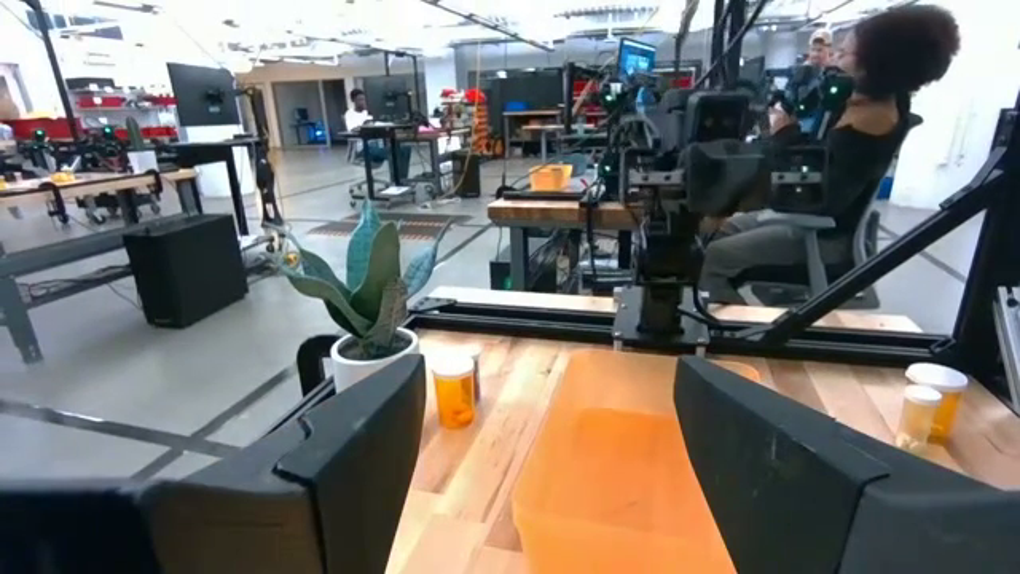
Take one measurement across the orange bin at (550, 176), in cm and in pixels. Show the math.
True size ≈ 16.5 cm
Edges: (529, 177), (569, 177)
Size in pixels = 569 - 529 = 40 px
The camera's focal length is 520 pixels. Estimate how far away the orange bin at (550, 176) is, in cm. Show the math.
Depth = focal length · true size / size in pixels = 520 · 16.5 / 40 = 214.5 cm
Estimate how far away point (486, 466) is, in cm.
51.0
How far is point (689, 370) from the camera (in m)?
0.100
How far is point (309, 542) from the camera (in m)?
0.058
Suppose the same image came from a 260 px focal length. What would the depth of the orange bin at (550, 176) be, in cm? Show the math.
Depth = focal length · true size / size in pixels = 260 · 16.5 / 40 = 107.2 cm
